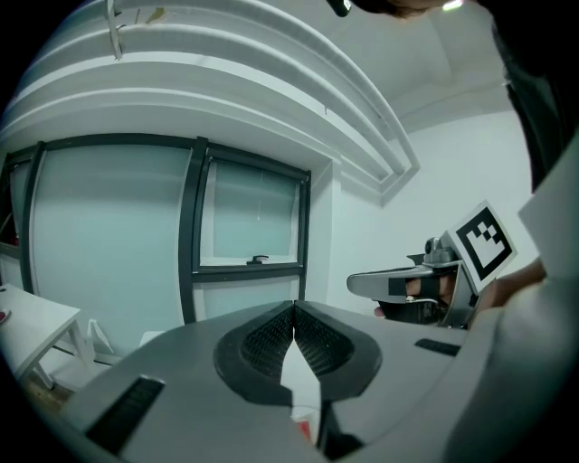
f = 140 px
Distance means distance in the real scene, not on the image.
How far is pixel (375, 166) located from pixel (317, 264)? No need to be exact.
~128cm
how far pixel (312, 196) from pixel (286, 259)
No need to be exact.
~59cm
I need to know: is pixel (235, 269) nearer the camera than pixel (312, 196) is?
yes
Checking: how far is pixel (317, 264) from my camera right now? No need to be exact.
~106cm
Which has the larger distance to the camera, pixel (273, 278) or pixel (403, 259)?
pixel (403, 259)
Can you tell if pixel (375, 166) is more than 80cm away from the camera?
yes
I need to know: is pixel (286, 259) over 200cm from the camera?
no
